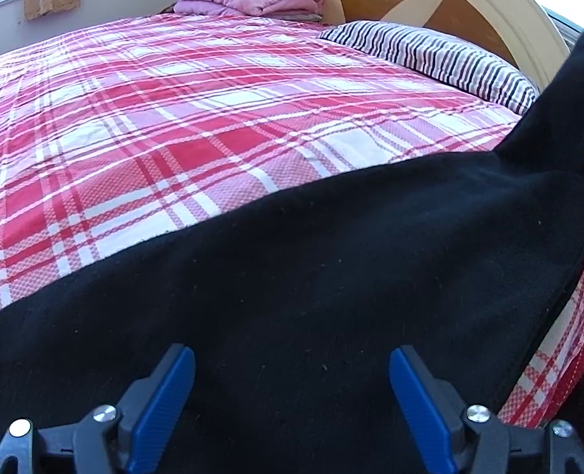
**Of the spot at (x=29, y=399) and the spot at (x=152, y=40), which is a longer way from the camera?**
The spot at (x=152, y=40) is the farther one.

**Range to the spot at (x=305, y=92)? In m, please. Roughly is fine.**
0.34 m.

**Find the difference in distance from the camera, the spot at (x=93, y=79) versus the spot at (x=509, y=348). In m, please. Roughly is fine.**
0.23 m.

**farther from camera: the spot at (x=355, y=39) or the spot at (x=397, y=159)?**
Probably the spot at (x=355, y=39).

